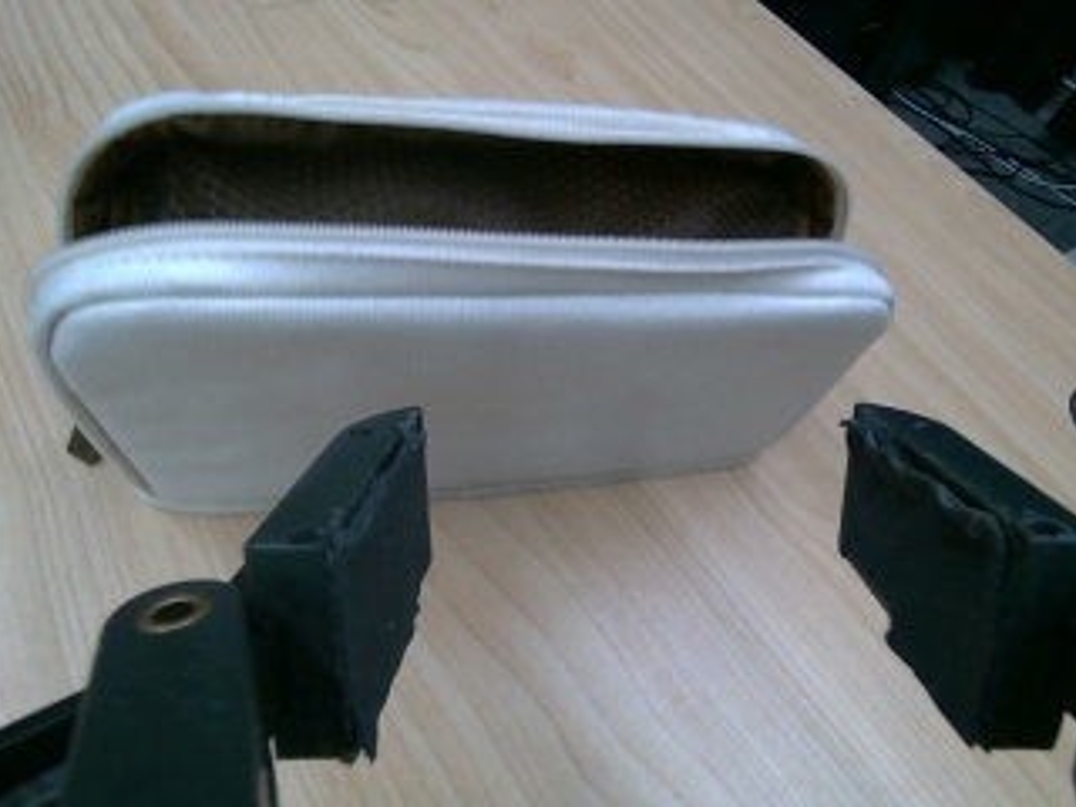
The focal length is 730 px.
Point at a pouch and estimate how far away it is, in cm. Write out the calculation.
Position in the image: (556, 274)
Edge pixels: (28, 302), (889, 302)
Span in the image = 889 - 28 = 861 px
Actual span ~ 19.2 cm
Distance = focal length * actual span / span in the image = 730 * 19.2 / 861 = 16.3 cm
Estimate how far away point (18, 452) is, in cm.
21.3
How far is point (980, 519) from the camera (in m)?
0.071
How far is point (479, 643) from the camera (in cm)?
21.2
